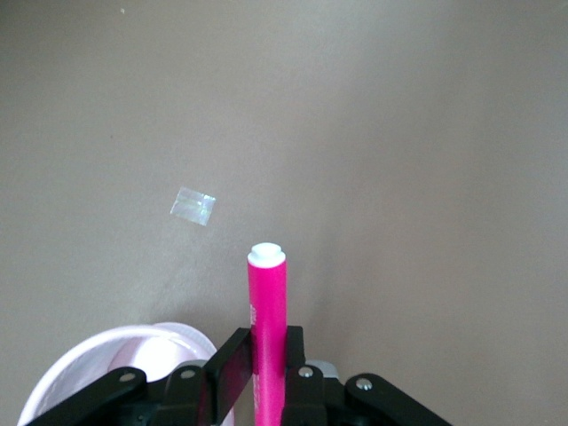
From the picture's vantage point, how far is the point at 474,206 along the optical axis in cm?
32.3

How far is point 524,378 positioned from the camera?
11.37 inches

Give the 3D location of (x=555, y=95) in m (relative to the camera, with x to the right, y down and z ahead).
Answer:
(0.296, -0.134, 0.377)

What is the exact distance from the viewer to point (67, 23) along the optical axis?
295mm

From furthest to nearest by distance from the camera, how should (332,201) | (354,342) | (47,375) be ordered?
(332,201) > (354,342) > (47,375)

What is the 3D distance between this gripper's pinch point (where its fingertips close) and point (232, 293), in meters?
0.105

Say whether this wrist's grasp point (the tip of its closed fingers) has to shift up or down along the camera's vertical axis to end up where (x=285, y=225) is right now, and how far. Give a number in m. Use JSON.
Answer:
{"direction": "up", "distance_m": 0.055}

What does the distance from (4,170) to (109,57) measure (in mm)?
125

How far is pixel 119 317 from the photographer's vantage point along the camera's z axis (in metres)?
0.246

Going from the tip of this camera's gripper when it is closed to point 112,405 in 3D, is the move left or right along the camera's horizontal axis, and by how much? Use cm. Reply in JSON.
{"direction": "left", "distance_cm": 4.1}

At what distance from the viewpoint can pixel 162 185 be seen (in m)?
0.275

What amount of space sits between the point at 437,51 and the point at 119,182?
0.341 meters

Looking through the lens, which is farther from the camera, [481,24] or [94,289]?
[481,24]

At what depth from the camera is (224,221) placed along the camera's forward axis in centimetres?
27.7

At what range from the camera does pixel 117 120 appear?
0.282 meters

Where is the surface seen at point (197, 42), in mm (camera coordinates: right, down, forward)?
(-82, -160, 313)

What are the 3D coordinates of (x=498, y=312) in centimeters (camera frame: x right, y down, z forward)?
(18.6, 8.4, 30.0)

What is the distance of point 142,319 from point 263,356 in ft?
0.473

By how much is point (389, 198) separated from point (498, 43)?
0.788 feet

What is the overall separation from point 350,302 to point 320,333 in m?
0.035

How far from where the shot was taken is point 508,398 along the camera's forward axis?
28.2 cm

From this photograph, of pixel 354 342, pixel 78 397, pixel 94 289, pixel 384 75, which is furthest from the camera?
pixel 384 75

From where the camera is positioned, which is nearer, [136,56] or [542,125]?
[136,56]

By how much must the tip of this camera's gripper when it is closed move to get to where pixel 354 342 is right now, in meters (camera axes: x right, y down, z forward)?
(0.064, 0.037, 0.107)

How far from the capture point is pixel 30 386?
0.743 ft

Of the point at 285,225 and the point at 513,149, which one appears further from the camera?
the point at 513,149

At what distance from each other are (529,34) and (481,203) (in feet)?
0.755
